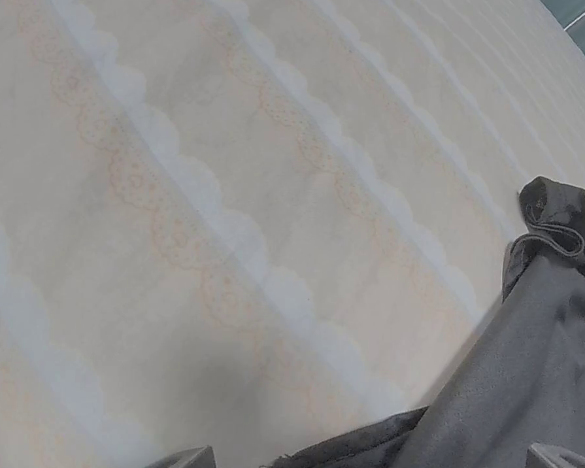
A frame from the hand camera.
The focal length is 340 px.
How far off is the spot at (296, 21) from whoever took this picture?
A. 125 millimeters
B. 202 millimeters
B.
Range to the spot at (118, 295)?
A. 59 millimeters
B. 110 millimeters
B.
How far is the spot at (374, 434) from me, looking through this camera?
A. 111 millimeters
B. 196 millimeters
A.
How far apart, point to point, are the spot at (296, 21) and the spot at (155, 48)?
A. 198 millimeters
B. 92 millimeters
B.
